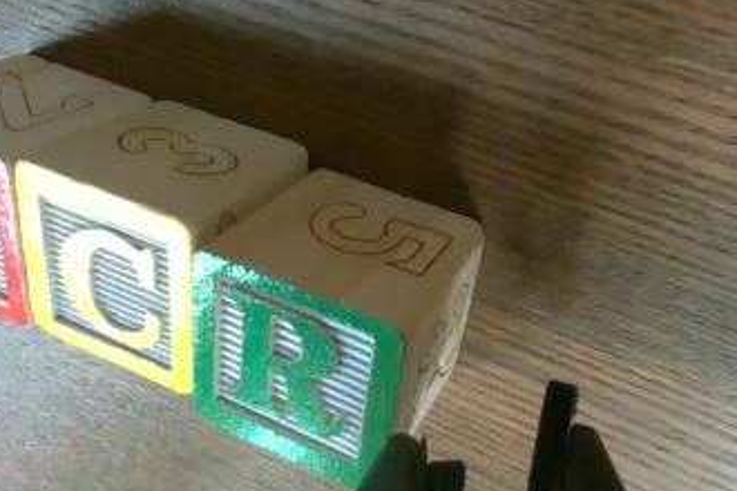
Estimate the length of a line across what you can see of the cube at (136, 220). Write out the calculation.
Physical span ≈ 4.0 cm
Opposite edges: (74, 344), (191, 111)
Apparent span = √((191 - 74)² + (344 - 111)²) = 261 px
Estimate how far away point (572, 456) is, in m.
0.079
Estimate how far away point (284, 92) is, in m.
0.113
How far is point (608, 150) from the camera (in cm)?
9.8
